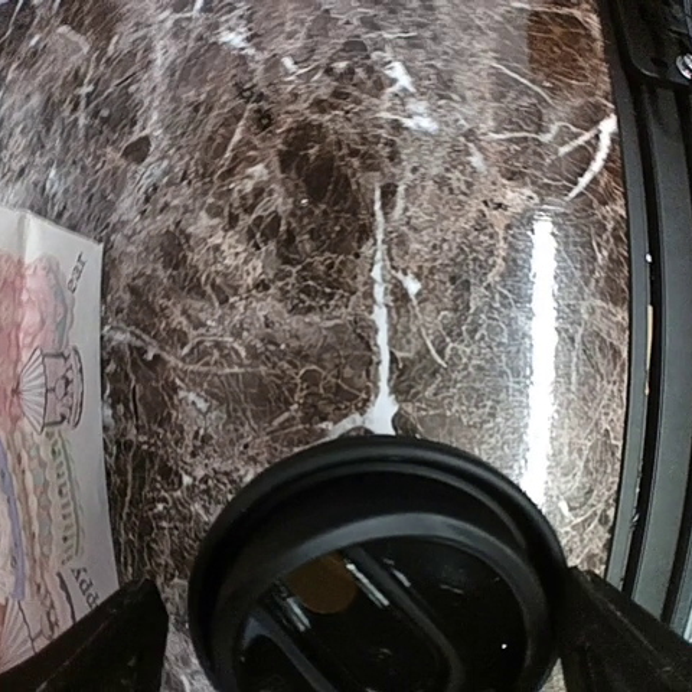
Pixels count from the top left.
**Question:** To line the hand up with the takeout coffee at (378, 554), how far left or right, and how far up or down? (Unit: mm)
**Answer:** 3 to the right and 14 up

